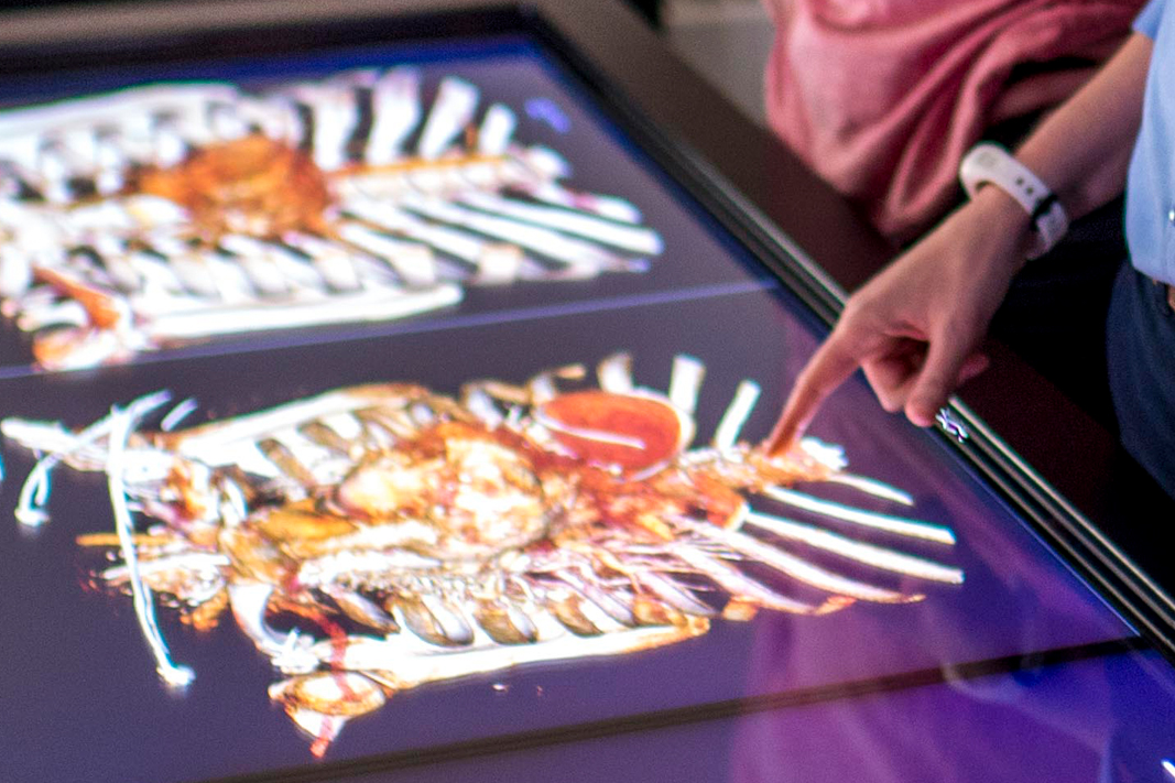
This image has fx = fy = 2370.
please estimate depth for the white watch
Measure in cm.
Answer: Approx. 117.8 centimeters
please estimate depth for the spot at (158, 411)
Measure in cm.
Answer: Approx. 123.6 centimeters
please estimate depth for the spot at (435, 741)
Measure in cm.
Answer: Approx. 100.7 centimeters
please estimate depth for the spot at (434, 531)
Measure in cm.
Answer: Approx. 114.3 centimeters
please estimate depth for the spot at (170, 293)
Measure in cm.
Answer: Approx. 136.4 centimeters
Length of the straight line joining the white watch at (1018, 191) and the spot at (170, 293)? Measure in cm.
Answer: Approx. 48.5 centimeters
